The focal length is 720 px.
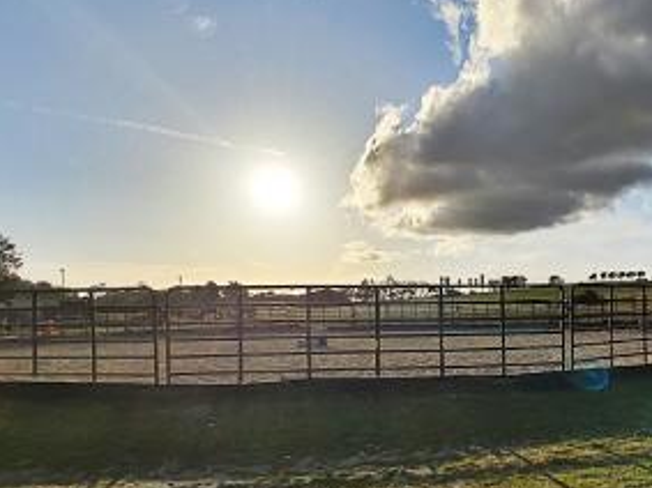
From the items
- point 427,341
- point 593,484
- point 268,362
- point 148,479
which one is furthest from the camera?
point 427,341

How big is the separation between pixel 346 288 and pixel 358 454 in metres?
5.10

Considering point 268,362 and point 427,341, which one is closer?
point 268,362

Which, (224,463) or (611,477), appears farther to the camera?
(224,463)

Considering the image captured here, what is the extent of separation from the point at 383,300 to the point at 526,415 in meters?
4.64

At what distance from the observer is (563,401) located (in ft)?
37.0

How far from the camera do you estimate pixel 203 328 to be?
3315cm

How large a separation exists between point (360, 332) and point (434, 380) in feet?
65.3

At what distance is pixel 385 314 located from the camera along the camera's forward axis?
105 ft

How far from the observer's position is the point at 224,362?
19.5 m

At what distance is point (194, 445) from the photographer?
9.96 m

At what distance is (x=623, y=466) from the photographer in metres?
7.43

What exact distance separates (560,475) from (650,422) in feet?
10.8

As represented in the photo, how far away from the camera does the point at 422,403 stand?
37.6 feet

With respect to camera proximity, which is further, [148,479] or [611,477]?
[148,479]

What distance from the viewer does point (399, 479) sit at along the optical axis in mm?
7643

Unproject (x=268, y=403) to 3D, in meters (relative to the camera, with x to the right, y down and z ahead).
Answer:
(-0.89, 2.63, 11.91)

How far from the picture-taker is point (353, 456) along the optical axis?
888 cm

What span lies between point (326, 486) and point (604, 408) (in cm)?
545

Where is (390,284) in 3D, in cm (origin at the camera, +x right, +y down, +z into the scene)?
(123, 76, 1333)

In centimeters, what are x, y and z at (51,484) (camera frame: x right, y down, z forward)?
(-301, 274, 862)

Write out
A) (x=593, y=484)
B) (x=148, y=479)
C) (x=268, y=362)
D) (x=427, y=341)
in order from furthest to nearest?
(x=427, y=341) > (x=268, y=362) > (x=148, y=479) > (x=593, y=484)

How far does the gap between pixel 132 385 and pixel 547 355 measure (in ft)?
33.1
